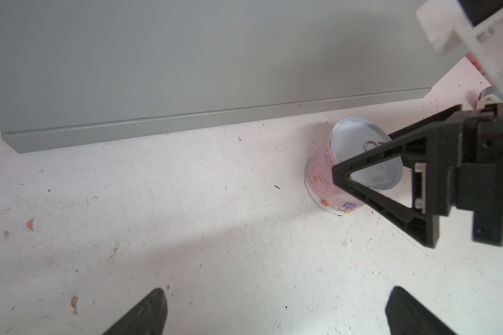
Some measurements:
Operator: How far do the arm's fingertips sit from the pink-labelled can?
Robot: ~6.6 in.
